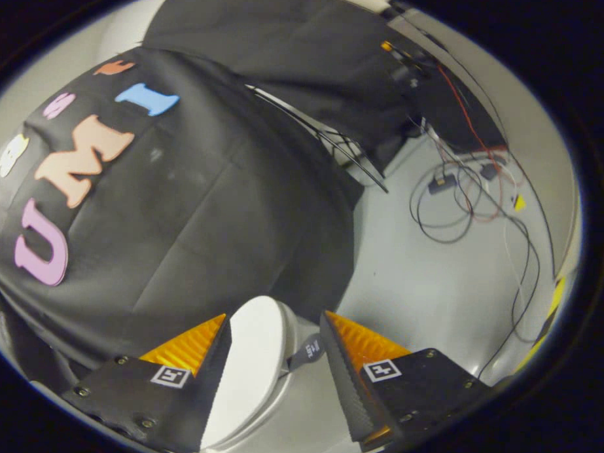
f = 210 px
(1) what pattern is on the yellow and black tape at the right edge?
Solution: stripes
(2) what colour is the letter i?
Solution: blue
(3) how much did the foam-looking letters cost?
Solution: can't tell from the photo
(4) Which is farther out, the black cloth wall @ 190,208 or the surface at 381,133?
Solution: The surface at 381,133
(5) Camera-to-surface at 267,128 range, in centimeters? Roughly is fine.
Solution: 77 cm
